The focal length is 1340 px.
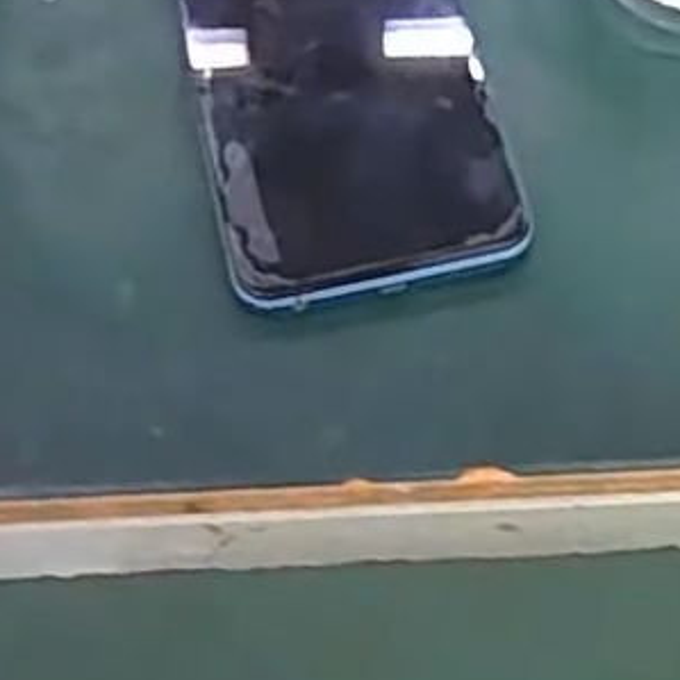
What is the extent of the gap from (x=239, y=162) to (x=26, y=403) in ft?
0.259

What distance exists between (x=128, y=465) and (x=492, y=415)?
8.6 centimetres

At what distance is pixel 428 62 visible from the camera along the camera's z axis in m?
0.350

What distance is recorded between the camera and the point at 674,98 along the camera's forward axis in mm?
356

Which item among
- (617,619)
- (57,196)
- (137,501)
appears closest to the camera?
(137,501)

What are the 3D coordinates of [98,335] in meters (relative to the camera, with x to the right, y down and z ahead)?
(-0.059, -0.001, 0.334)

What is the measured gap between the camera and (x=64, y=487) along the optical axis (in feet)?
1.026

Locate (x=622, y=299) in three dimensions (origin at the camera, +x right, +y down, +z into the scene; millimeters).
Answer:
(69, -10, 328)

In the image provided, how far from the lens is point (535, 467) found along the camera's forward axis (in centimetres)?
31.1

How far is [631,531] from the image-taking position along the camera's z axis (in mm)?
342

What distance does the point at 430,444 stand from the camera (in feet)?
1.030

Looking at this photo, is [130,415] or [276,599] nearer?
[130,415]

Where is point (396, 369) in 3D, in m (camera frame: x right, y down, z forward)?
(0.014, 0.007, 0.323)

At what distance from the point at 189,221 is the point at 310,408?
6.0 cm

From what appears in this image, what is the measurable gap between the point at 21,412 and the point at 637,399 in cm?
14.7

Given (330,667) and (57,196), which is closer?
(57,196)

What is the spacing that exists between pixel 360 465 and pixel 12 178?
11.8 centimetres

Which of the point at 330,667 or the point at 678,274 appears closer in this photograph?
the point at 678,274

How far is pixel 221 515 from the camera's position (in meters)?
0.319

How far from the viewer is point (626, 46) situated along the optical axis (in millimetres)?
365

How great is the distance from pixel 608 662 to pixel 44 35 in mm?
591

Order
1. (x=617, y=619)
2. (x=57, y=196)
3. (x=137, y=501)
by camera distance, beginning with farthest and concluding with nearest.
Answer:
(x=617, y=619)
(x=57, y=196)
(x=137, y=501)

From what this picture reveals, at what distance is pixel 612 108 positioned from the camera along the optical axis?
35.4cm
